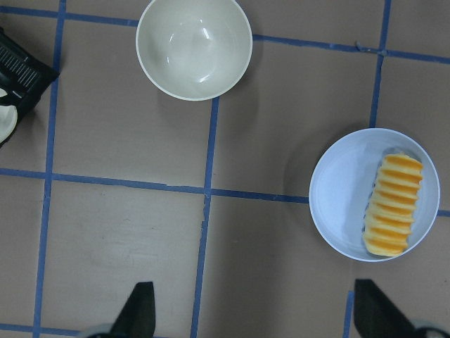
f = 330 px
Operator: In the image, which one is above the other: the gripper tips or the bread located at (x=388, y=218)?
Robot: the bread located at (x=388, y=218)
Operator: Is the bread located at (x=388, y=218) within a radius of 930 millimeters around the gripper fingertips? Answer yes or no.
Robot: yes
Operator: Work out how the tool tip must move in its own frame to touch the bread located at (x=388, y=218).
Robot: right 21.5 centimeters / down 4.6 centimeters / forward 30.3 centimeters
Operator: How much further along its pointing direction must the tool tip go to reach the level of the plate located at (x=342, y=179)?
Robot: 34.6 centimeters
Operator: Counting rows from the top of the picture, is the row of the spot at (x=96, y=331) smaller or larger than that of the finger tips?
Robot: larger
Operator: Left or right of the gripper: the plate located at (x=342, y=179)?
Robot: right
